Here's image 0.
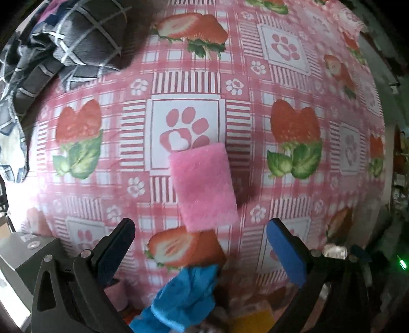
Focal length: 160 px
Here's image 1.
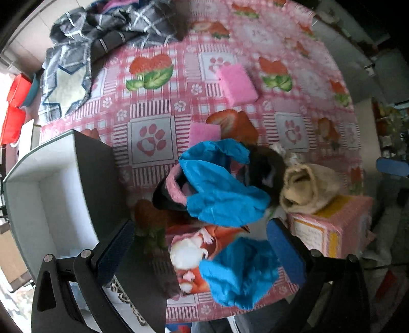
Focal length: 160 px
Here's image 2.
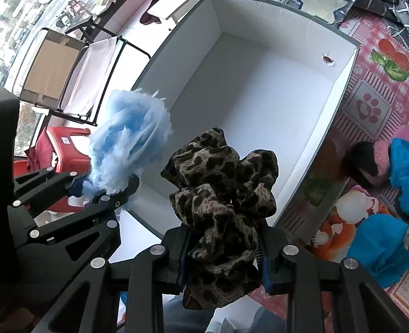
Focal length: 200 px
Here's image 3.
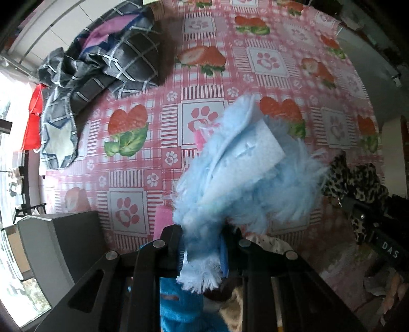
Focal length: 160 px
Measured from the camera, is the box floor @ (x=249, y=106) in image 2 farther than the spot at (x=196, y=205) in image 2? Yes.
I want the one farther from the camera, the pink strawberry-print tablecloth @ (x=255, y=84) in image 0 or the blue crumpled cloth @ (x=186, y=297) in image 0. The pink strawberry-print tablecloth.
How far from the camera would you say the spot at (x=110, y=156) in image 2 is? Around 4.2 in.
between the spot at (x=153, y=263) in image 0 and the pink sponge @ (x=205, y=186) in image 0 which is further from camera The spot at (x=153, y=263) in image 0.
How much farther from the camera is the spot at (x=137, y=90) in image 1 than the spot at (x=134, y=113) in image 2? 3.8 in.
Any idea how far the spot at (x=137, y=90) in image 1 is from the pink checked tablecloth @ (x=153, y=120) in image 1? Around 2.5 in.
